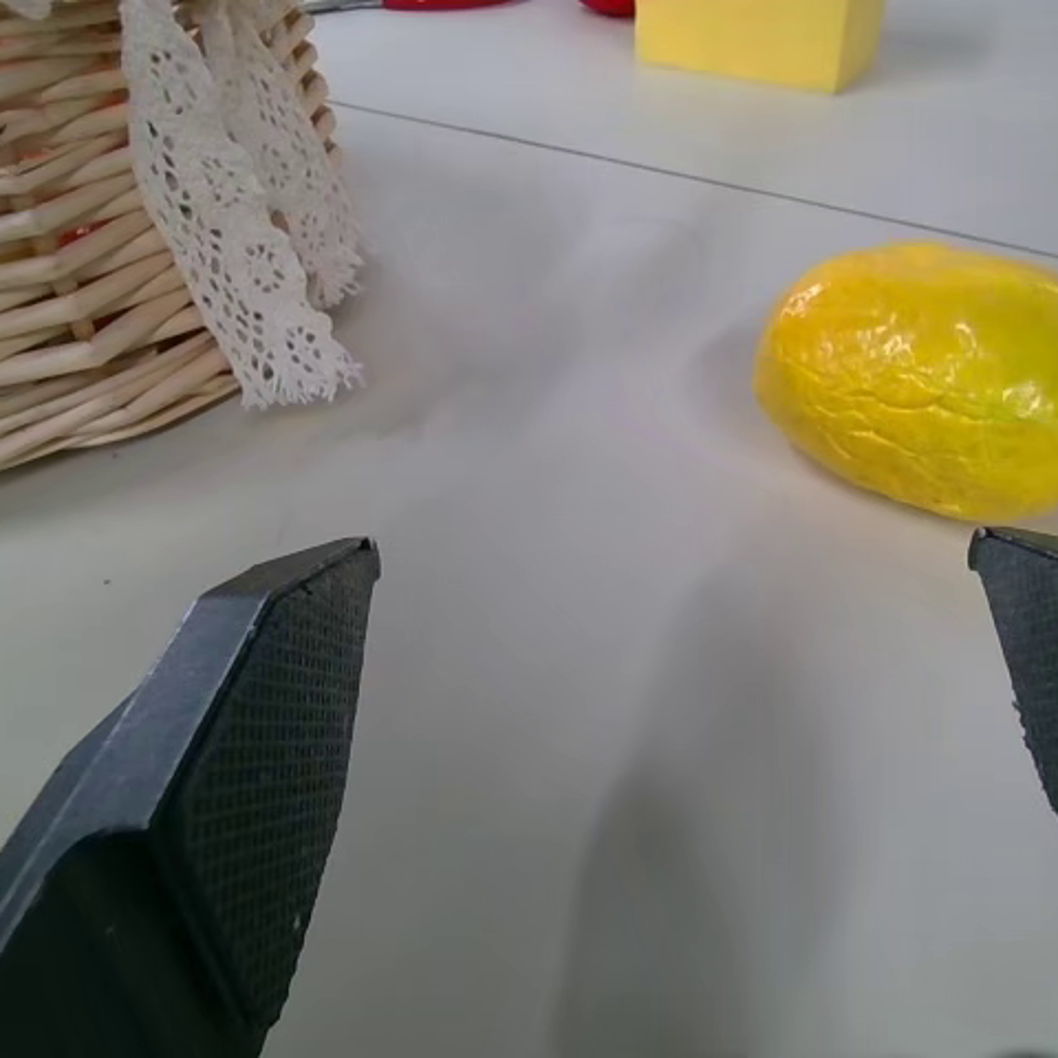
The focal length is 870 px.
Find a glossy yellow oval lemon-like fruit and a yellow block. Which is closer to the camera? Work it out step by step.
Glossy yellow oval lemon-like fruit: at (966, 384), depth ≈ 15.9 cm
Yellow block: at (814, 45), depth ≈ 37.1 cm
Depths: 15.9 < 37.1
Closer: glossy yellow oval lemon-like fruit
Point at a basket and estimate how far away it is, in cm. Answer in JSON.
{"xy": [56, 336], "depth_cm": 18.0}
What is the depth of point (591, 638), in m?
0.160
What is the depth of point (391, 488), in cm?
19.6
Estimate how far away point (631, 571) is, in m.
0.174
